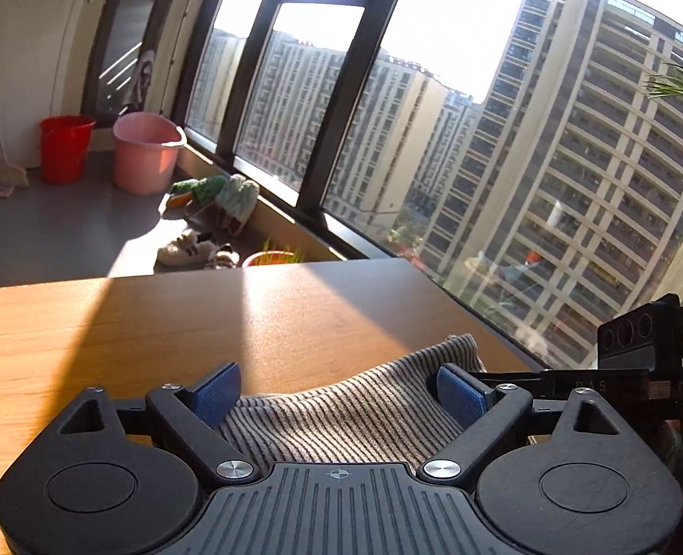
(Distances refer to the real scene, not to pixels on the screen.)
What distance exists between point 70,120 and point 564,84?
2.267 meters

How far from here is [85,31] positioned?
1.181 meters

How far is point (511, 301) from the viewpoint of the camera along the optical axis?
1030 millimetres

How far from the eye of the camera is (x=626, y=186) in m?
0.725

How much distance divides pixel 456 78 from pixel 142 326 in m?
1.141

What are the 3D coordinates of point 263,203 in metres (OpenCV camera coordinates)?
(-0.326, -0.310, 1.431)

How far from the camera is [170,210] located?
1504 mm

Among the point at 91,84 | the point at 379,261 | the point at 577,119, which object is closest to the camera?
the point at 379,261

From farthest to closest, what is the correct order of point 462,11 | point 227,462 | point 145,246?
point 145,246
point 462,11
point 227,462

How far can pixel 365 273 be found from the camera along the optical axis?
18.09 inches

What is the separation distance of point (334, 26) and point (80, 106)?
1.509 m

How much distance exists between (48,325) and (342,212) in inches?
48.53

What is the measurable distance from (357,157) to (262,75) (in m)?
0.725

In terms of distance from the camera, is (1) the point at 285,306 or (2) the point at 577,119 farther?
(2) the point at 577,119

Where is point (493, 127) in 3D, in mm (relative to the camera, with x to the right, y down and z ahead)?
(472, -466, 950)

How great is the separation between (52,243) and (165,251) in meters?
0.512

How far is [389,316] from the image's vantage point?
39.0 centimetres

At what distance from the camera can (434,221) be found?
45.33 inches

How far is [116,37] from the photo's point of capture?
1.360 m

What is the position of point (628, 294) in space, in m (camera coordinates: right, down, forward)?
(0.841, 0.047, 0.775)

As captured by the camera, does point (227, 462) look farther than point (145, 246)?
No

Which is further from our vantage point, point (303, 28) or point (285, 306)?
point (303, 28)

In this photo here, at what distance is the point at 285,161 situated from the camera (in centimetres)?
149.9
